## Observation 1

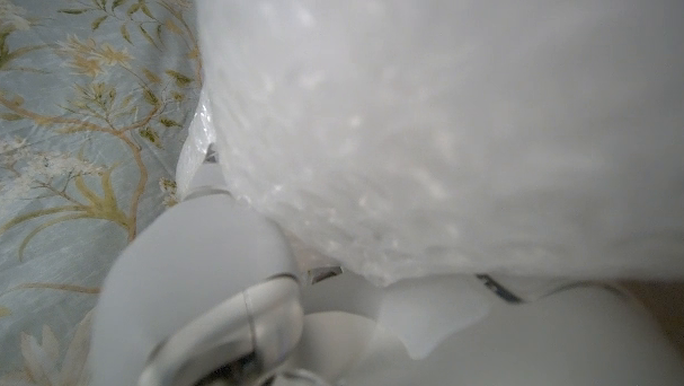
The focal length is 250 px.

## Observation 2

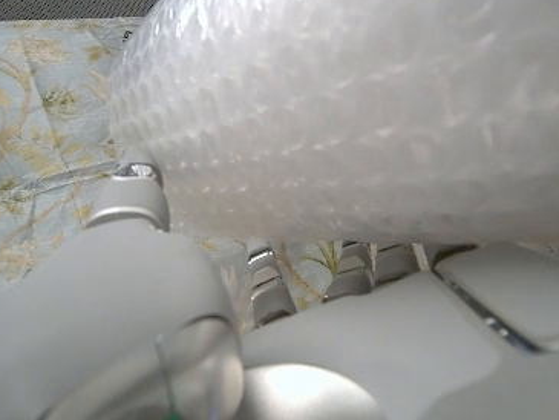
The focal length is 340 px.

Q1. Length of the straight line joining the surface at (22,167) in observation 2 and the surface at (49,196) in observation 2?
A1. around 56 mm

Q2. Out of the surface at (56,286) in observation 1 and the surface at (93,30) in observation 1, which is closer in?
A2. the surface at (56,286) in observation 1

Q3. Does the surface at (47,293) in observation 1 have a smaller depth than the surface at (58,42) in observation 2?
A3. yes

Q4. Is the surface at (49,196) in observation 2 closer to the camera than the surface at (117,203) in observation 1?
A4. no

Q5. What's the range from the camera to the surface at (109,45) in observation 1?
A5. around 482 mm

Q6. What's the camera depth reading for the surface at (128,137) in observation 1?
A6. around 415 mm

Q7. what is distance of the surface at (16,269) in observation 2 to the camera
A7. around 423 mm

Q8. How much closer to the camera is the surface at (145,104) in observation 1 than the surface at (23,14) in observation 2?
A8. 153 mm

